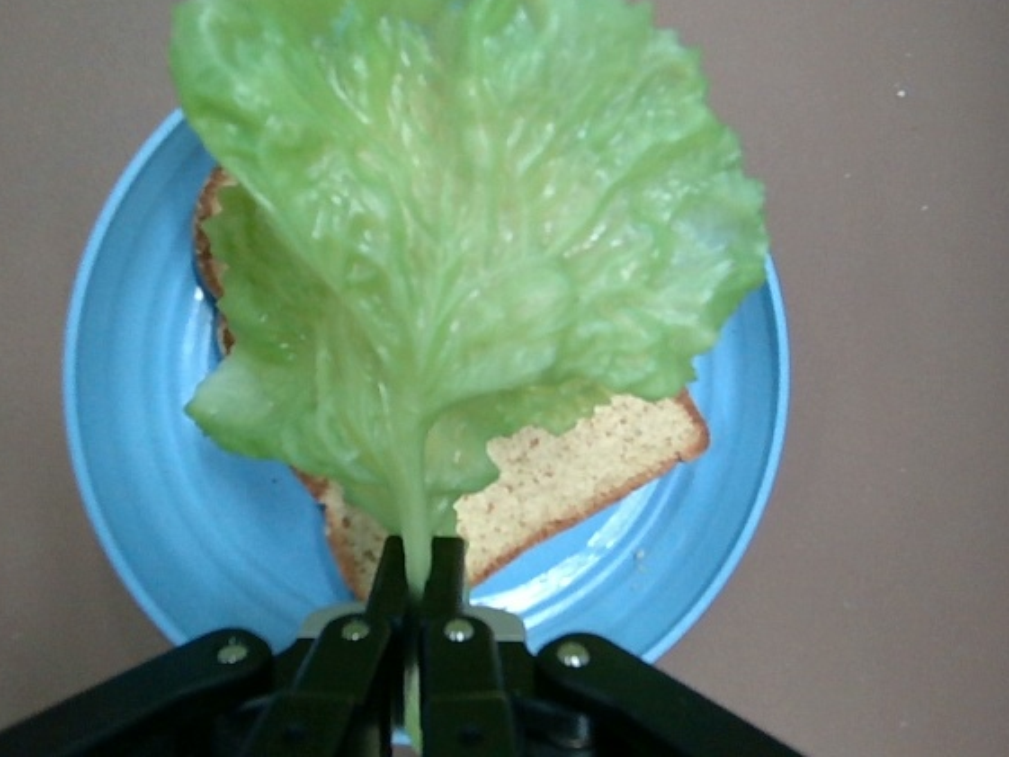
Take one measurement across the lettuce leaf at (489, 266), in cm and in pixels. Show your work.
True span ≈ 10.4 cm
Opposite edges: (171, 37), (670, 397)
Apparent span = √((670 − 171)² + (397 − 37)²) = 615 px
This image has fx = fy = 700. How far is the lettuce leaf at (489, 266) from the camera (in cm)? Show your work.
Distance = focal length × true span / apparent span = 700 × 10.4 / 615 = 11.8 cm
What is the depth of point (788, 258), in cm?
25.4
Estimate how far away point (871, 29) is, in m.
0.27
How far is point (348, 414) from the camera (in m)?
0.13
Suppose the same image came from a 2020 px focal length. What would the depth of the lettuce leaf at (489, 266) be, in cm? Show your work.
Distance = focal length × true span / apparent span = 2020 × 10.4 / 615 = 34.2 cm
